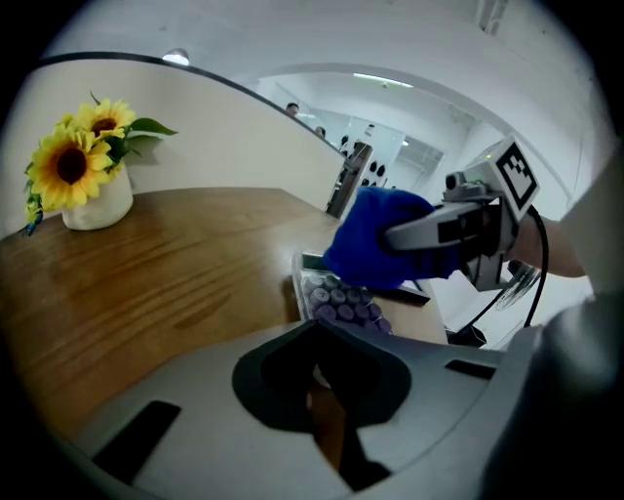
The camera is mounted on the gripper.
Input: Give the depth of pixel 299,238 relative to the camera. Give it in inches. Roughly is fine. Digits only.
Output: 11
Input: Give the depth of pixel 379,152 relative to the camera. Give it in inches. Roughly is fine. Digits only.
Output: 105
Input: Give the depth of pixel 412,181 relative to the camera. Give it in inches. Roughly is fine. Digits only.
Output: 120
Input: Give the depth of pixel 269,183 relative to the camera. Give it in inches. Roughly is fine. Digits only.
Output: 20
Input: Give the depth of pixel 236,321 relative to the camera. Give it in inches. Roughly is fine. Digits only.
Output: 5
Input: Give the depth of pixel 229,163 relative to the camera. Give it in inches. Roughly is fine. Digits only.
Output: 13
